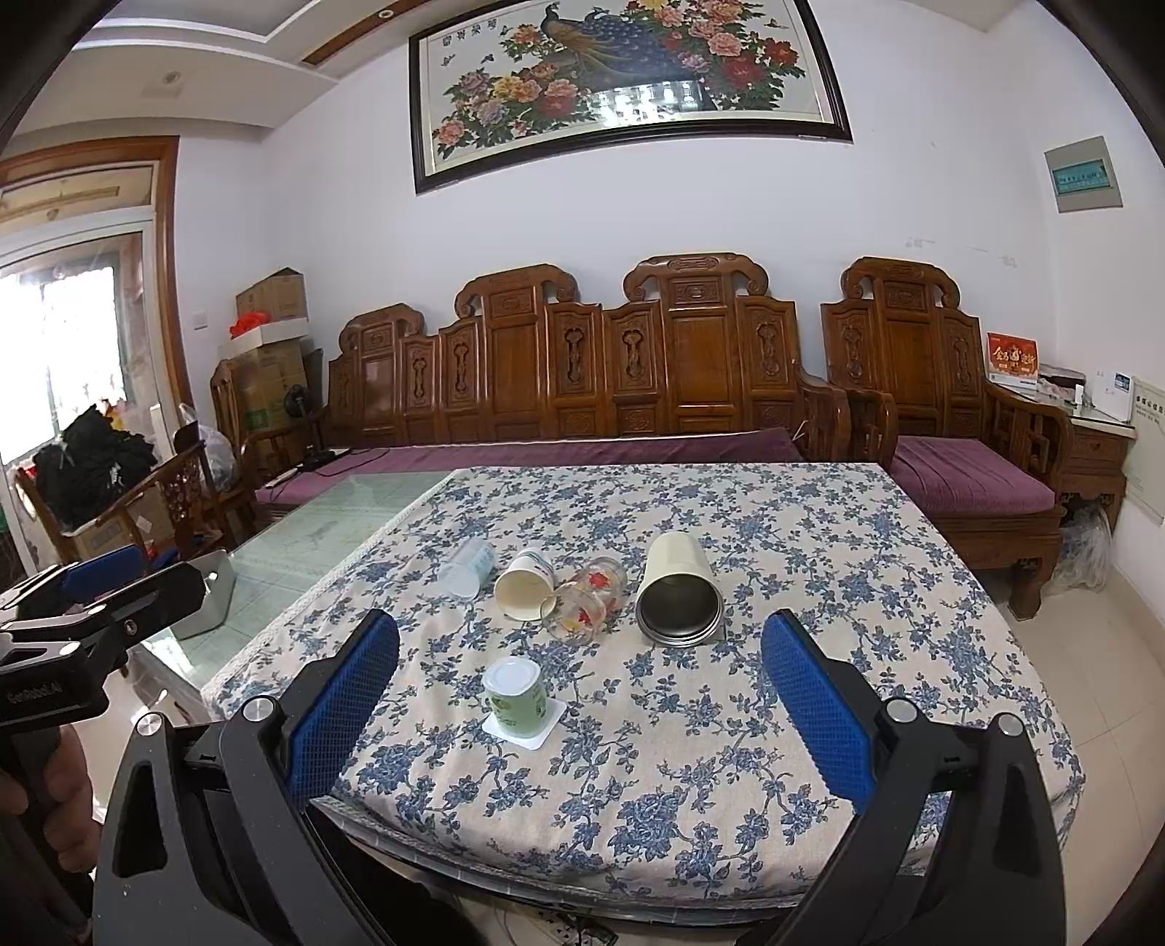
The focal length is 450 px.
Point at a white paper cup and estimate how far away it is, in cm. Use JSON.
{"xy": [523, 586], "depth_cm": 50.9}
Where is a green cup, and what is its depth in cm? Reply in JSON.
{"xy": [515, 691], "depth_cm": 33.6}
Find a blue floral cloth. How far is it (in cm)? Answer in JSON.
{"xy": [677, 786], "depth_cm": 29.0}
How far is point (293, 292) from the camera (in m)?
1.848
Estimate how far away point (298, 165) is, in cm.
163.3
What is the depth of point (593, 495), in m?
0.847
